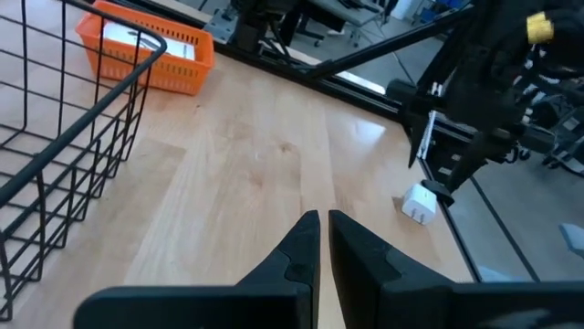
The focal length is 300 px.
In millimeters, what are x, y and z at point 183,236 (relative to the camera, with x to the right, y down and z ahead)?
(-98, 60, 260)

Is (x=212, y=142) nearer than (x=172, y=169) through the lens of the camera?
No

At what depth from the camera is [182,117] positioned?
0.377 m

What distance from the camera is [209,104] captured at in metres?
0.419

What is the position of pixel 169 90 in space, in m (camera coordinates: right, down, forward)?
(-0.171, -0.106, 0.402)

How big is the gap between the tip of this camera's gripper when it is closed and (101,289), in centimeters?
18.8

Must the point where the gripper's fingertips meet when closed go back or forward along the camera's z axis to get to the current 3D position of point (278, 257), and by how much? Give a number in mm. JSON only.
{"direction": "back", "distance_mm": 40}

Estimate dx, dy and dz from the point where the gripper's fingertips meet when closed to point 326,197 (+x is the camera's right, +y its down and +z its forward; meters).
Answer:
(0.029, 0.018, 0.259)

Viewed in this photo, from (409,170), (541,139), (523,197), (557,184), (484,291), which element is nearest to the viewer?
(484,291)

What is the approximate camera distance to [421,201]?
0.394 metres

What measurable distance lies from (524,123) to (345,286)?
13.15 inches

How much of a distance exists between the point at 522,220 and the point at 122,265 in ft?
9.458

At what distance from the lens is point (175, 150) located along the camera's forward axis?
0.331 meters

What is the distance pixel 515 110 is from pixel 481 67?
0.055m

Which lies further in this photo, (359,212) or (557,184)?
(557,184)

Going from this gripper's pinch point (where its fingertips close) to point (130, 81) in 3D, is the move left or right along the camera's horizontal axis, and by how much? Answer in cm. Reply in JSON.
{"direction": "left", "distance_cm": 11.3}

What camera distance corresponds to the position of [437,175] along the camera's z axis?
70.0cm

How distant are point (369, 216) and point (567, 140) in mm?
4103

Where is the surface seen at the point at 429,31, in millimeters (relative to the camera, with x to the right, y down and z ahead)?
(241, -243, 525)

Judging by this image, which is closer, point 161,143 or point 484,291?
point 484,291

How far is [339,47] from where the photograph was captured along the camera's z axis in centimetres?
354.5

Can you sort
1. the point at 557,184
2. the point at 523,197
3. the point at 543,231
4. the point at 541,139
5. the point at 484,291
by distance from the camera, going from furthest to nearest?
1. the point at 557,184
2. the point at 523,197
3. the point at 543,231
4. the point at 541,139
5. the point at 484,291

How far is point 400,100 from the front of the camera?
1.163ft

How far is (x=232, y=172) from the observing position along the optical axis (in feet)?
1.114

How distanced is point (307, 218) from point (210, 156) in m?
0.269

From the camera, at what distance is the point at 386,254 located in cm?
7.0

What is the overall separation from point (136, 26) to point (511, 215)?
282.0 centimetres
